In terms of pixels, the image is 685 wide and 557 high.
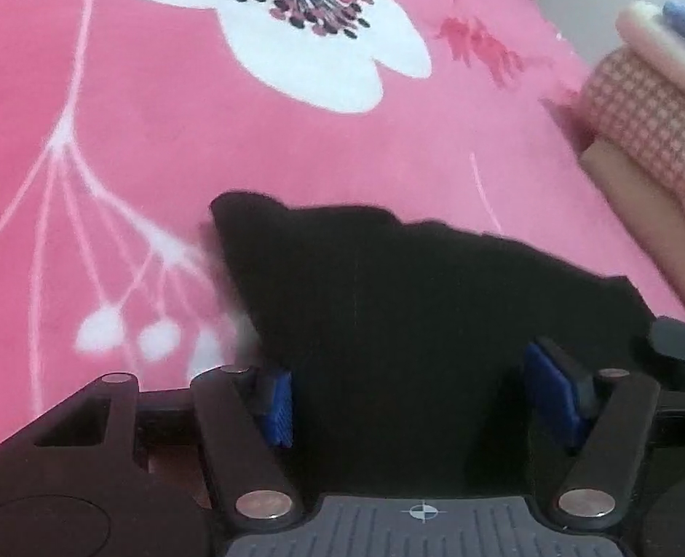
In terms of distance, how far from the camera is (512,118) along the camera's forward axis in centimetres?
38.0

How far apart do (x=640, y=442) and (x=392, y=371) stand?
0.263ft

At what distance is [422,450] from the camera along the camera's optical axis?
0.137 meters

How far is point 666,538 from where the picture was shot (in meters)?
0.051

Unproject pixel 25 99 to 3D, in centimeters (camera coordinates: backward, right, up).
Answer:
(-14.4, -10.3, 5.2)

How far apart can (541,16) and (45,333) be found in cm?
82.5

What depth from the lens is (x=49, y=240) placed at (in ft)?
0.415

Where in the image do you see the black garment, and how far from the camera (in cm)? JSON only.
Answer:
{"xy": [424, 293], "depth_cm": 16.3}

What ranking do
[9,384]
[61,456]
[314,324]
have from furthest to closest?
1. [314,324]
2. [9,384]
3. [61,456]

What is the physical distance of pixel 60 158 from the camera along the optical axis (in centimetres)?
14.2

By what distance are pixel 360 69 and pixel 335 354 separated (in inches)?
7.54

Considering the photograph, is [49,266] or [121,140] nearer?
[49,266]

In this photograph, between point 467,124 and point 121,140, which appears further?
point 467,124

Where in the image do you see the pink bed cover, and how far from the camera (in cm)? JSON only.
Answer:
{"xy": [22, 68], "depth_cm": 14.9}

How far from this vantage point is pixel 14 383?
10.2 centimetres

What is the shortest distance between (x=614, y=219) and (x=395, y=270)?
12.25 inches

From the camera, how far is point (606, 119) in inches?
16.19

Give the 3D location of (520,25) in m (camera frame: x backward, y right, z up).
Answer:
(-0.579, 0.210, 0.305)

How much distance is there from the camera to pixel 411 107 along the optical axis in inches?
11.45
